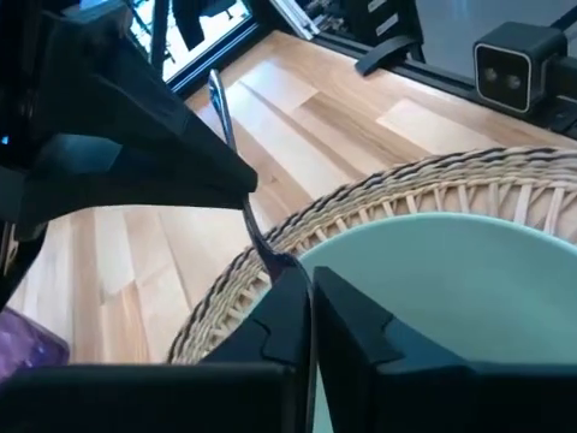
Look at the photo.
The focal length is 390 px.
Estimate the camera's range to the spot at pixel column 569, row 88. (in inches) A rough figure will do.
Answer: about 10 in
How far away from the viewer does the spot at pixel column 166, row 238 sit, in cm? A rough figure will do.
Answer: about 40 cm
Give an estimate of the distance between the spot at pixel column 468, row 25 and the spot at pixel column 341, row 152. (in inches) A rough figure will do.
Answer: about 74 in
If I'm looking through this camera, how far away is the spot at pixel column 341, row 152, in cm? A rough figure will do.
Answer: about 35 cm
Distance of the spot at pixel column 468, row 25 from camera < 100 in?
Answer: yes
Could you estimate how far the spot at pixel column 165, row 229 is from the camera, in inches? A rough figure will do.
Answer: about 16 in
